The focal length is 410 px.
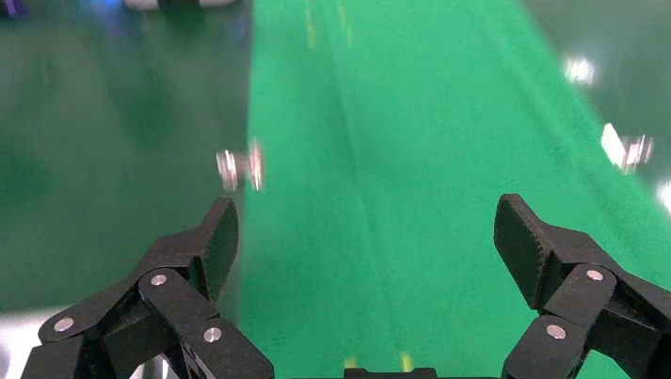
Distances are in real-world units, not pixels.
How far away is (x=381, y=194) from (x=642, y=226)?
1.136 ft

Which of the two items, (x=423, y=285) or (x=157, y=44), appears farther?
(x=157, y=44)

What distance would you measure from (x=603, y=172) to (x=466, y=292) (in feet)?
0.962

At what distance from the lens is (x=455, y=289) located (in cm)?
49.5

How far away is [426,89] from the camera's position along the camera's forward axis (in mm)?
707

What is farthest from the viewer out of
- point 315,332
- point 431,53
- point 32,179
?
point 32,179

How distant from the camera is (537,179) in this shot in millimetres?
586

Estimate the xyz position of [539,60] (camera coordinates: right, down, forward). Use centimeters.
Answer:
(37.9, -23.9, 74.9)

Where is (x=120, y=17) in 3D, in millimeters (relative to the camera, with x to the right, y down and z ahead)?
(-975, -783, 1854)

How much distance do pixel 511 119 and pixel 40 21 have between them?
2.119m

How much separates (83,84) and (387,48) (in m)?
1.362

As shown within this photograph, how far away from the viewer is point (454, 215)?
555 millimetres

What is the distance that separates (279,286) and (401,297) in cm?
14.8

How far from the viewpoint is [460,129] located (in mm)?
650

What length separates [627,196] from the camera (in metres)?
0.562

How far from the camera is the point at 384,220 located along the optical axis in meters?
0.552

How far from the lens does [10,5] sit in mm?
1846

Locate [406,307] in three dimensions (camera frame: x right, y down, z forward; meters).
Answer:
(0.083, 0.139, 0.484)

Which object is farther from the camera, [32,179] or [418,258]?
[32,179]

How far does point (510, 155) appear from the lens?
0.614 metres

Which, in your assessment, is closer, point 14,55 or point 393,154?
point 393,154

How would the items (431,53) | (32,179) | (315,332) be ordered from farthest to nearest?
(32,179), (431,53), (315,332)

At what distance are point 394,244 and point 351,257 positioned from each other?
0.193 feet
